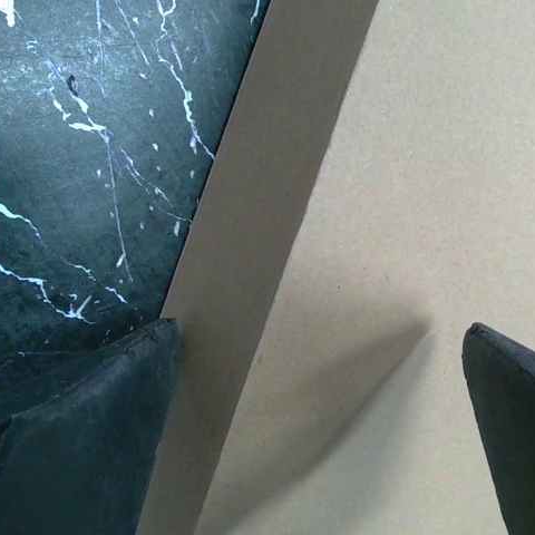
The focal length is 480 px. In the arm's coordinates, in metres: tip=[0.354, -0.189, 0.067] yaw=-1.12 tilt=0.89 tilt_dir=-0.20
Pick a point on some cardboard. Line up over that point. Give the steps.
Cardboard: at (426, 173)
Going straight down, the gripper lands at: (320, 329)
Gap right in the picture ≈ 0.028 m
Gap up in the picture ≈ 0.047 m
Picture right, in the arm's axes = (cos(yaw), sin(yaw)) = (cos(-1.12), sin(-1.12)) = (0.436, -0.900)
Picture up, in the arm's axes = (-sin(yaw), cos(yaw)) = (0.900, 0.436)
Move = gap right × picture right + gap up × picture up = 0.028 × (0.436, -0.900) + 0.047 × (0.900, 0.436) = (0.055, -0.005) m
New position = tip + move = (0.354, -0.189) + (0.055, -0.005) = (0.409, -0.194) m
Distance to move = √(0.055² + (-0.005)²) = 0.055 m
Lined up to begin with (within 0.02 m)? 0.055 ≥ 0.02, so no
